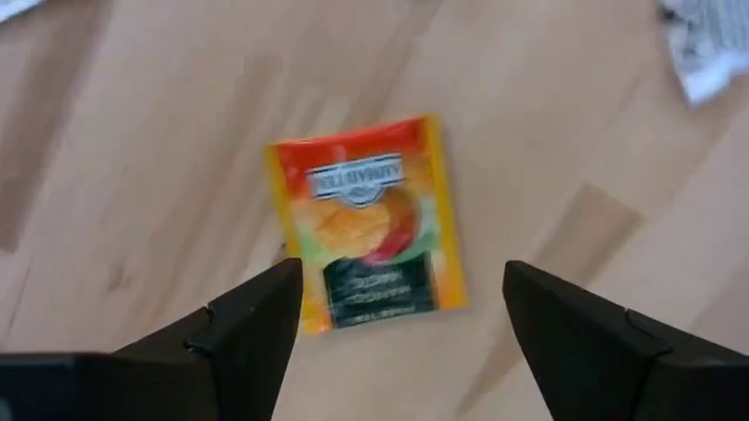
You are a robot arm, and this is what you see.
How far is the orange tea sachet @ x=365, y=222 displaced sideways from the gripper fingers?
1.5 centimeters left
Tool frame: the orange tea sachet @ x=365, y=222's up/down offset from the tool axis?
0.3 centimeters up
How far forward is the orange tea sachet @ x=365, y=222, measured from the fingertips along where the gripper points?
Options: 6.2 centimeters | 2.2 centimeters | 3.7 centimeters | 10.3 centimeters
3.7 centimeters
